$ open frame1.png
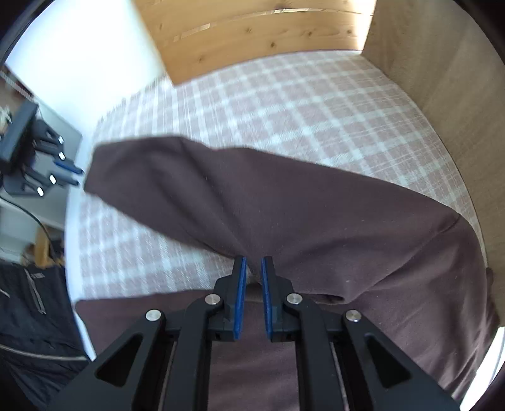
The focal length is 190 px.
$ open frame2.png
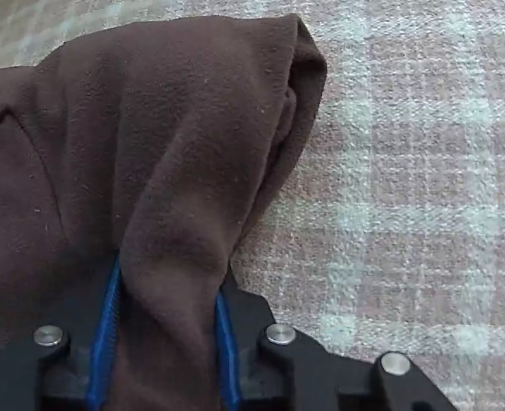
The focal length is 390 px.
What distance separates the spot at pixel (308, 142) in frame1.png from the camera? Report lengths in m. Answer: Approximately 0.226 m.
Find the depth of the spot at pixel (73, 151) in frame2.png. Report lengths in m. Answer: It's 0.116 m away.
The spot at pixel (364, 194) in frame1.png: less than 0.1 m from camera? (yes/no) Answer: no
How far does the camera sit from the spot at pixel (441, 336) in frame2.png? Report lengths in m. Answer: Close to 0.110 m.
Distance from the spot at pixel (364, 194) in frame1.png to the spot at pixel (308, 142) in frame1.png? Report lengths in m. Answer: Best guess: 0.103 m.
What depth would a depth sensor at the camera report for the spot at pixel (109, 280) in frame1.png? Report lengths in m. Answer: About 0.219 m from the camera.
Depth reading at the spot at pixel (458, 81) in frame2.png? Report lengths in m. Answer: The spot at pixel (458, 81) in frame2.png sits about 0.127 m away.
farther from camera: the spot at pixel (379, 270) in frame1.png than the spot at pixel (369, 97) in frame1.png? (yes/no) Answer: no
